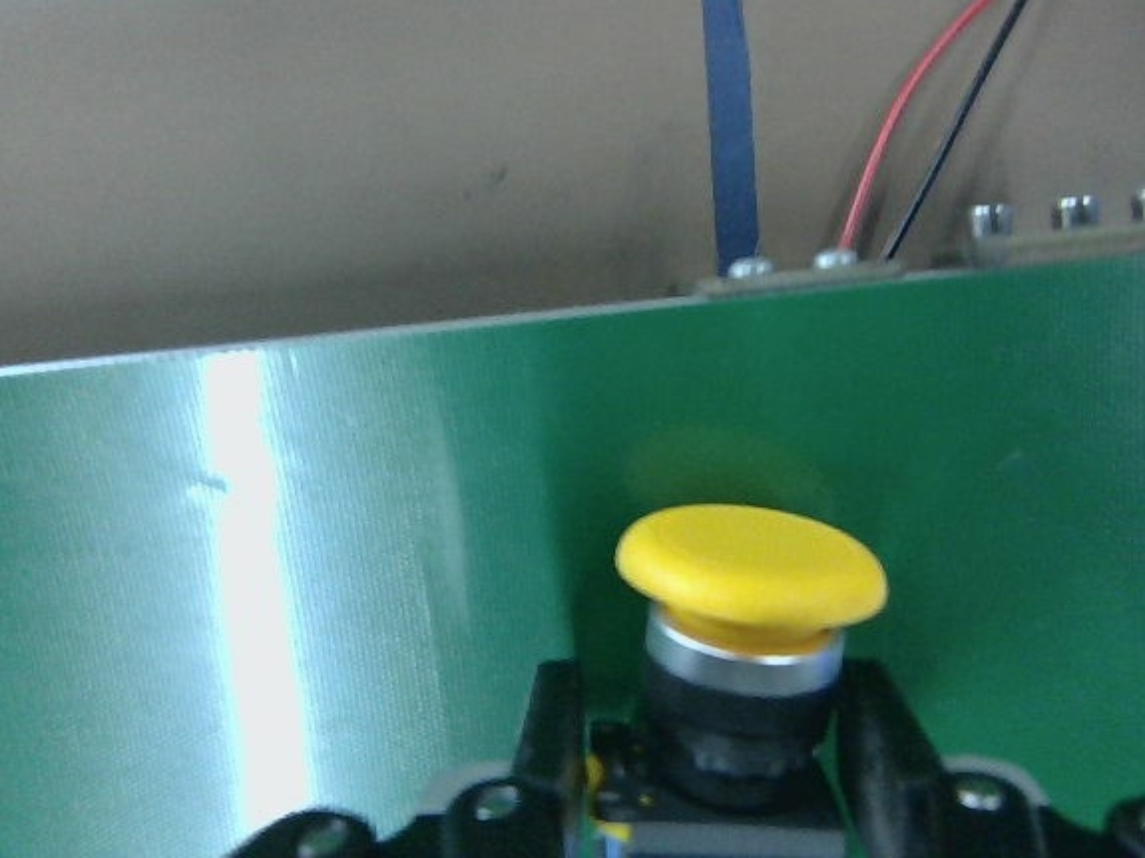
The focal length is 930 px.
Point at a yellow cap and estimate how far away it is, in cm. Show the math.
Pixel: (753, 580)
Opposite edges: (626, 580), (885, 580)
Size in pixels = 885 − 626 = 259 px
True size ≈ 3.9 cm
Distance from the camera = focal length × true size ÷ size in pixels = 930 × 3.9 ÷ 259 = 14.0 cm
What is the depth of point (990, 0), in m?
0.214
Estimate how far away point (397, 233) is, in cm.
22.2
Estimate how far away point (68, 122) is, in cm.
22.0
